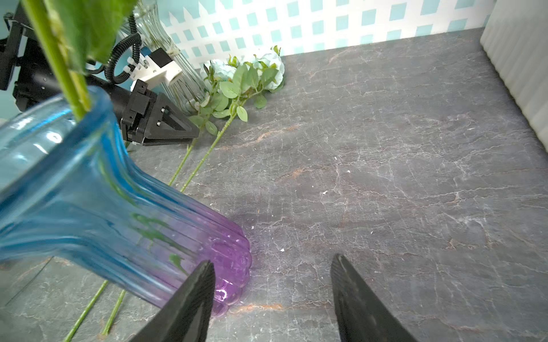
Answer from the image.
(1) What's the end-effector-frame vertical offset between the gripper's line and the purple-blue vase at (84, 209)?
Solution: up by 2.8 cm
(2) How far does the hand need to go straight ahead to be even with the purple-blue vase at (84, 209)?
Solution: 1.2 cm
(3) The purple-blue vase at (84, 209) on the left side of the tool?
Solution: yes
